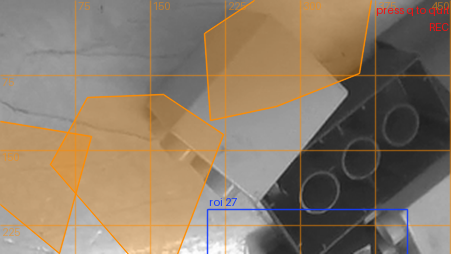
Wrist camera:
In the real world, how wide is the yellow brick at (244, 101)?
~1.6 inches.
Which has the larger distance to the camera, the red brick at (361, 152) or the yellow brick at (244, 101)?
The red brick.
